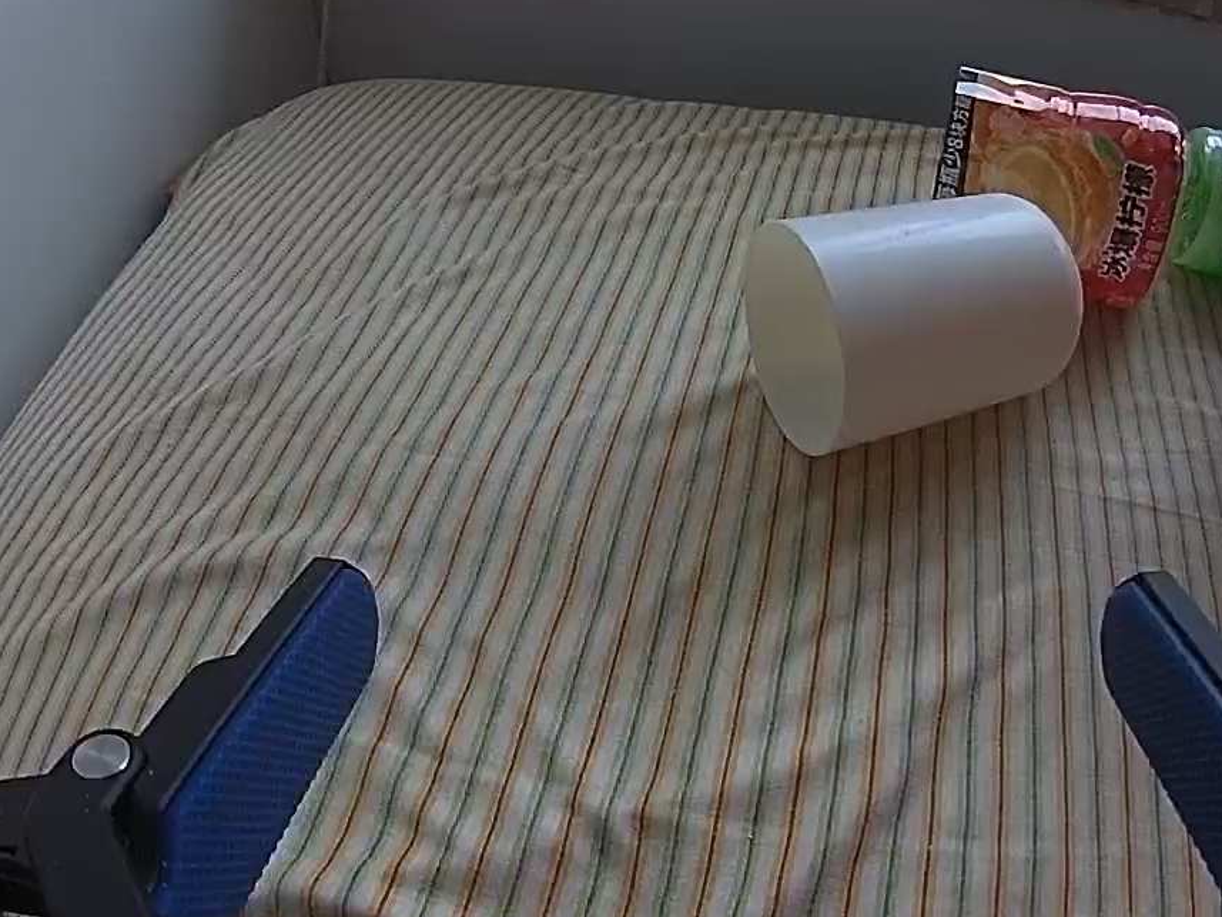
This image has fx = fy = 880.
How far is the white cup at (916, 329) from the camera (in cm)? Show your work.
True span: about 6.8 cm
Edges: (899, 204), (929, 424)
Span in pixels = sqrt((929 - 899)^2 + (424 - 204)^2) = 222 px
Distance = focal length * true span / span in pixels = 880 * 6.8 / 222 = 27.0 cm
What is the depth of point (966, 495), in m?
0.274
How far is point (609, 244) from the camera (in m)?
0.364
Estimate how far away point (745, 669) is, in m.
0.225
